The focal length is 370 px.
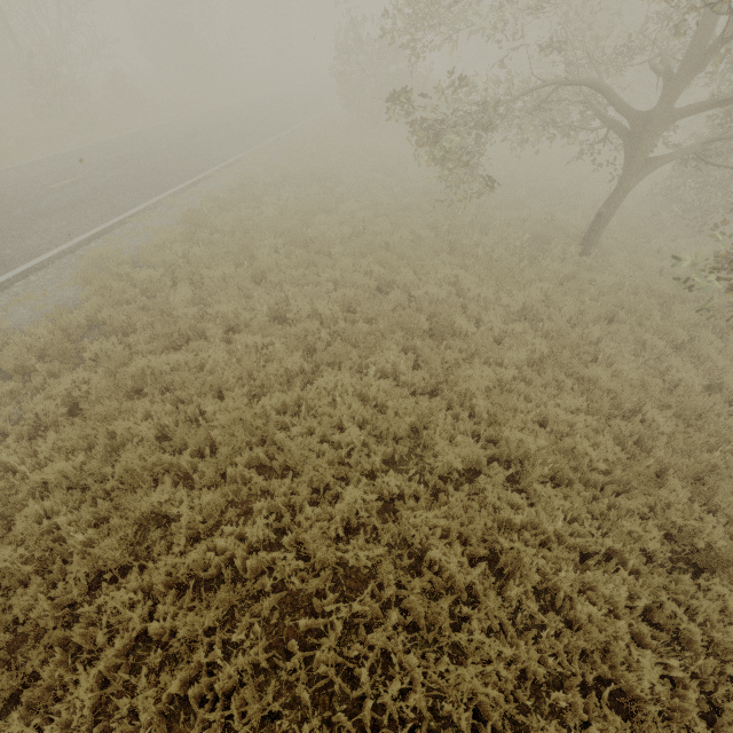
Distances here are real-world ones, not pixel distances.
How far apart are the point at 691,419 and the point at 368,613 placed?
6.75m

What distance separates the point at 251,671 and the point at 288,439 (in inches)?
108

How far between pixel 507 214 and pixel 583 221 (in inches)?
101

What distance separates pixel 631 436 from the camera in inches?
254

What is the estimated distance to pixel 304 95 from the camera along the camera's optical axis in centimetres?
3197

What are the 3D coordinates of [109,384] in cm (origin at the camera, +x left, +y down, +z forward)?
(430, 30, 613)

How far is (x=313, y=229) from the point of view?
470 inches

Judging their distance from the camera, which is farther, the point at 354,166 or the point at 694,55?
the point at 354,166

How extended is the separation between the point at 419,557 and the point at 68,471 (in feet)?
16.3

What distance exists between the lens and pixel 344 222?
12.8 metres

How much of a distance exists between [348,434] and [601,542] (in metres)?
3.77

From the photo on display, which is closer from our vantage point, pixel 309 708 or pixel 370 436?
pixel 309 708

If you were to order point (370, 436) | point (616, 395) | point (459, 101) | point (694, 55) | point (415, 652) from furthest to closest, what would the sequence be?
1. point (459, 101)
2. point (694, 55)
3. point (616, 395)
4. point (370, 436)
5. point (415, 652)

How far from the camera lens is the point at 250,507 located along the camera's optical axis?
5332 millimetres

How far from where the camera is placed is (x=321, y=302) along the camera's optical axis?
827cm

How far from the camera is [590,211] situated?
14289mm

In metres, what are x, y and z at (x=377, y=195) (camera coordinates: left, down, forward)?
(-0.43, -6.74, 14.43)

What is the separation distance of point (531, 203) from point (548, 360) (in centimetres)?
1118

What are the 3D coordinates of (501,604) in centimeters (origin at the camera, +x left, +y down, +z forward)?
(-167, 294, 454)

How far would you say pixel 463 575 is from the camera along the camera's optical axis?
14.9 ft

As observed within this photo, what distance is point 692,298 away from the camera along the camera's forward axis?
9.66 metres

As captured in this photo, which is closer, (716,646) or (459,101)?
(716,646)

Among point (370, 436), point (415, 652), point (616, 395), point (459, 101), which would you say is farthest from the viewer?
point (459, 101)
